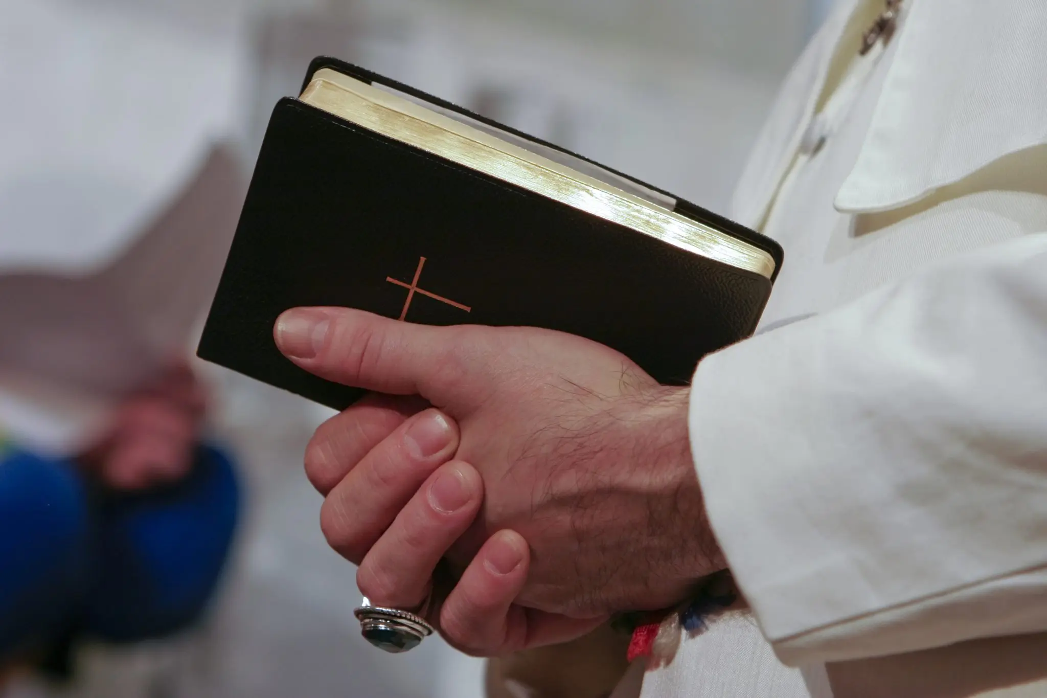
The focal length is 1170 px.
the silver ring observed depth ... 0.33 m
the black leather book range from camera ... 0.31 m
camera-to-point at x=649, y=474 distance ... 0.29 m
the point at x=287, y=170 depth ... 0.31 m
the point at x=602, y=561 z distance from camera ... 0.30 m
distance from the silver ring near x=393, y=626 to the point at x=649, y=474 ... 0.09 m
